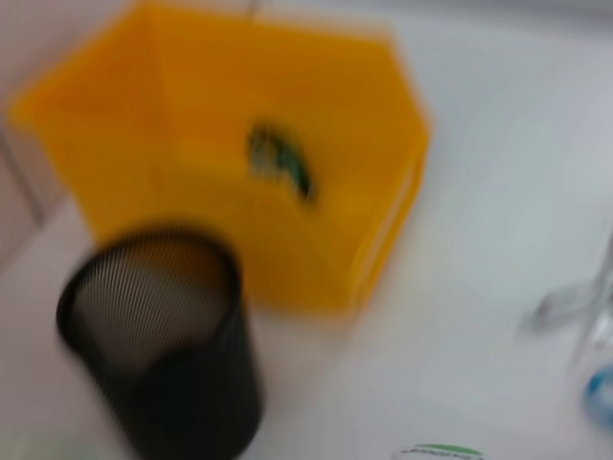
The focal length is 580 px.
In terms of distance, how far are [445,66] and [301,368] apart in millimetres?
334

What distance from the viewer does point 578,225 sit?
0.418m

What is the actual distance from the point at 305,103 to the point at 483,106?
0.186m

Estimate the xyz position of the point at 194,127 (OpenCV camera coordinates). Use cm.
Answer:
(-8.3, -8.2, 45.9)

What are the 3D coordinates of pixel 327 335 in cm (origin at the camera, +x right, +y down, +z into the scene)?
(1.7, 6.6, 37.4)

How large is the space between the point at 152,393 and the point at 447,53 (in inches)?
17.46

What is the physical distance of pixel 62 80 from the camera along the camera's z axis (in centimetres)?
35.9

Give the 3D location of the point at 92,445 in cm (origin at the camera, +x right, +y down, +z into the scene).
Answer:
(-11.8, 12.1, 33.5)

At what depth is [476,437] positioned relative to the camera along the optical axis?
12.78 inches

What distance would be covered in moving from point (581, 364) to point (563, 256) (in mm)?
82

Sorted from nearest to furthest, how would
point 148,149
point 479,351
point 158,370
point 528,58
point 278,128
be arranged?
1. point 158,370
2. point 148,149
3. point 479,351
4. point 278,128
5. point 528,58

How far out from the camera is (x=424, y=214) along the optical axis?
1.429 feet

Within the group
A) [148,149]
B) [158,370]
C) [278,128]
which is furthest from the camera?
[278,128]

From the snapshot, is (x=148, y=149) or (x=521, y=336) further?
(x=521, y=336)

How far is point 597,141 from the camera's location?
18.53 inches

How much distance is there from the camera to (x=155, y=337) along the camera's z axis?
33.0 cm

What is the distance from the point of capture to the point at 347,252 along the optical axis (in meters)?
0.407

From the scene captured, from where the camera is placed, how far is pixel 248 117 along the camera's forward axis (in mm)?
435

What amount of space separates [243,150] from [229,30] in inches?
3.86

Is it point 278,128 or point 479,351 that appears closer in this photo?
point 479,351

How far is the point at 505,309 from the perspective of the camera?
37.8 centimetres

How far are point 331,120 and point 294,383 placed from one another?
0.181 metres

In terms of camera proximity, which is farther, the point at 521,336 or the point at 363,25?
the point at 363,25
